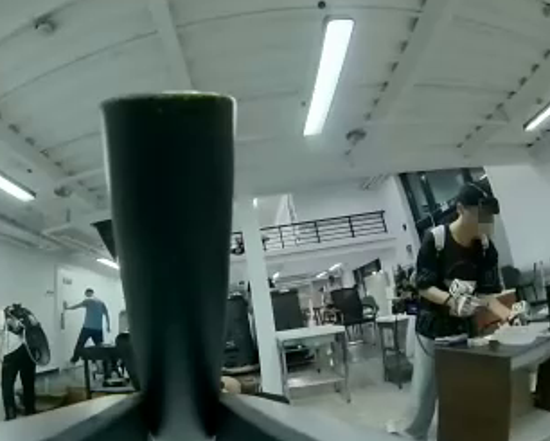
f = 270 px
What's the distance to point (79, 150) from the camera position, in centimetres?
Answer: Its depth is about 238.7 centimetres.
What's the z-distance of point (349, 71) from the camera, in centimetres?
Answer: Estimated at 249.1 centimetres.
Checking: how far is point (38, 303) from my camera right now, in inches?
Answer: 129.8 inches or so.
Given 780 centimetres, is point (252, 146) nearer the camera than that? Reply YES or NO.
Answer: YES.
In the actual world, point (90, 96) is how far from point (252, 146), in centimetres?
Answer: It comes to 189.0 centimetres.
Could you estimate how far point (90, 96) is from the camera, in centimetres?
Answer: 186.9 centimetres or so.
